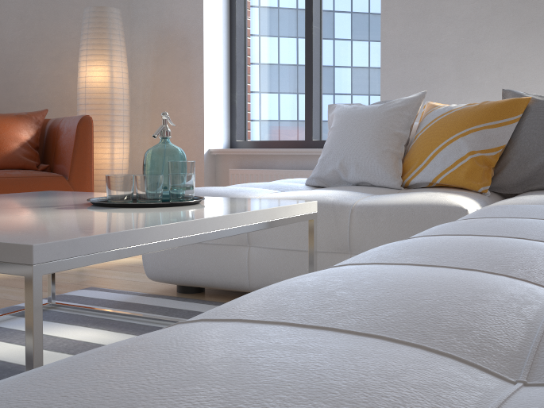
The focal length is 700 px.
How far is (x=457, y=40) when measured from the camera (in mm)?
4037

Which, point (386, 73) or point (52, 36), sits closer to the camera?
point (386, 73)

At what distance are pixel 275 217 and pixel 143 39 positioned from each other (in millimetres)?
3609

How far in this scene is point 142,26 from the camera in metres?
5.12

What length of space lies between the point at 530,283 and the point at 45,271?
2.49 feet

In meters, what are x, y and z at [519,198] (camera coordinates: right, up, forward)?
(0.82, 0.02, 2.32)

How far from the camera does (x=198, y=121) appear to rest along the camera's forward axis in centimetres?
494

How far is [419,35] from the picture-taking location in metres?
4.14

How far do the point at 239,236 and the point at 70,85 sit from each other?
293 cm

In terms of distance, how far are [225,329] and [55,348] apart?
1.56 m

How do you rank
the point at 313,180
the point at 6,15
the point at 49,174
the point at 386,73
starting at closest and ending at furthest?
the point at 313,180 → the point at 49,174 → the point at 386,73 → the point at 6,15

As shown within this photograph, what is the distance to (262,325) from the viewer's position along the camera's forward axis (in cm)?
72

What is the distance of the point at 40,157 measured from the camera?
4.55 meters

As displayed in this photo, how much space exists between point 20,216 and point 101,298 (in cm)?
121

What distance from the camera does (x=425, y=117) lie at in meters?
3.09

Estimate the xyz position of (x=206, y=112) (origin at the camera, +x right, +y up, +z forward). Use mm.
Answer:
(-464, 646, 4936)

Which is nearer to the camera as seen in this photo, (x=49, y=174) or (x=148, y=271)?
(x=148, y=271)

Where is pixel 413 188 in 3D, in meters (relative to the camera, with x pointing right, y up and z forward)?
(0.60, 0.07, 3.00)

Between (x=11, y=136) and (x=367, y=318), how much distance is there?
149 inches

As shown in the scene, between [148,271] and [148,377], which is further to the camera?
[148,271]

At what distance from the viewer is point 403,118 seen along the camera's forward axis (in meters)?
3.11

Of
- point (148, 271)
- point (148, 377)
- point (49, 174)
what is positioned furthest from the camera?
point (49, 174)

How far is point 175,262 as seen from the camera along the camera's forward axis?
283 cm
